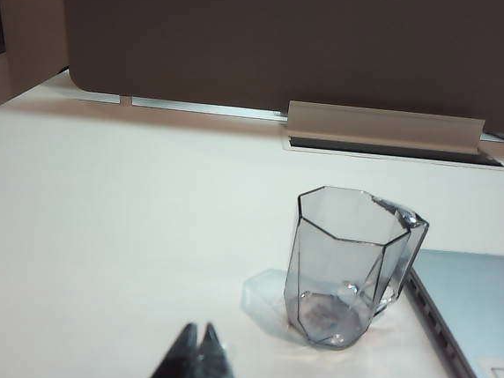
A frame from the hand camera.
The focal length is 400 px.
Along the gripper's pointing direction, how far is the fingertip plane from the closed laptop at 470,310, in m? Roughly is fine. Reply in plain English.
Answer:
Depth-wise, along the approach, the closed laptop at 470,310 lies in front of the fingers by 0.17 m.
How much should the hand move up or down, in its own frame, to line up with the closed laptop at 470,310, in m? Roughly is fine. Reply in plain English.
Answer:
The up/down offset of the closed laptop at 470,310 from the tool axis, in gripper coordinates, is 0.17 m down.
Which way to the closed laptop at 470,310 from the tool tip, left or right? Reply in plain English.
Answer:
Measured against the claw, the closed laptop at 470,310 lies right.
